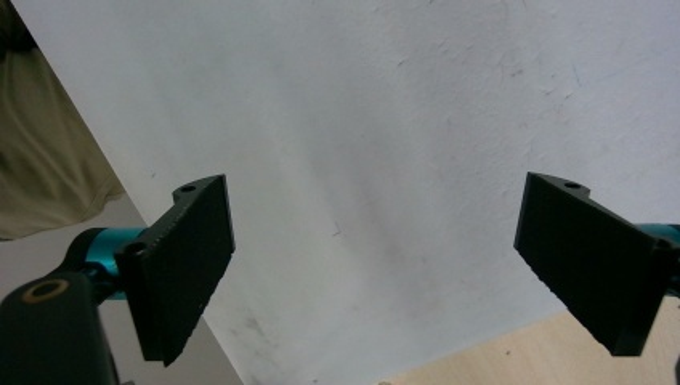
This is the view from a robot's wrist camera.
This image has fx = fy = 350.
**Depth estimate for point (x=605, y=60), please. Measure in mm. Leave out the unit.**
176

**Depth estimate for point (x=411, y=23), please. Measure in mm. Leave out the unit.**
175

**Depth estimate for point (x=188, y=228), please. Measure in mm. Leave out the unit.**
79

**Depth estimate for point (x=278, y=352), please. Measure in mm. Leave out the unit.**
216

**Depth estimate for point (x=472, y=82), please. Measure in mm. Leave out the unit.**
180

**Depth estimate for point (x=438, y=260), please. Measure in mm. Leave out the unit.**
201

